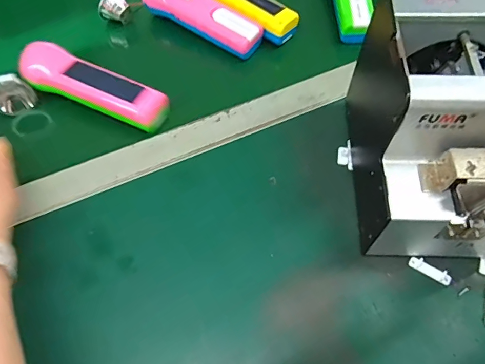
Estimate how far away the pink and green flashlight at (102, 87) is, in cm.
43.7
